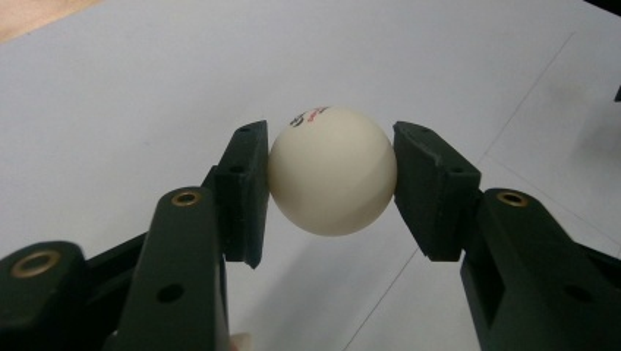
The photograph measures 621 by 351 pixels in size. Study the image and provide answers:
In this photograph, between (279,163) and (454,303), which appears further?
(454,303)

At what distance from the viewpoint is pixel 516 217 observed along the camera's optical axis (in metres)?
0.071

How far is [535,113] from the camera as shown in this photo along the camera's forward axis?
23.9 cm

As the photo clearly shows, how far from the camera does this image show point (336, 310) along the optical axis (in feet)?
0.517

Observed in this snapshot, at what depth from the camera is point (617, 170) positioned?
21.9cm

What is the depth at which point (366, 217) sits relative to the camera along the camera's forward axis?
0.104m

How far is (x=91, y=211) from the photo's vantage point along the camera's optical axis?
0.557 feet

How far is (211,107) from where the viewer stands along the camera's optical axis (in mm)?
212

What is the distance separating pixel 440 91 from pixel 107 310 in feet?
0.796

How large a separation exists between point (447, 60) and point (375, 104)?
8.5 centimetres

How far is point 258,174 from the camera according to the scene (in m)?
0.091

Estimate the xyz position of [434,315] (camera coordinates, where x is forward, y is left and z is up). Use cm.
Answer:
(16.1, -6.3, -7.1)

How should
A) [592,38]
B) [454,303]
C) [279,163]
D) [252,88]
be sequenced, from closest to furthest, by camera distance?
[279,163]
[454,303]
[252,88]
[592,38]

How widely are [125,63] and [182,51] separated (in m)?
0.040

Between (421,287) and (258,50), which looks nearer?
(421,287)

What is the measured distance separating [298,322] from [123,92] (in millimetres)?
183

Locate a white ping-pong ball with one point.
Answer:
(331, 170)

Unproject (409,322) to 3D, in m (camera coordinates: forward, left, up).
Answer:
(0.158, -0.049, -0.073)
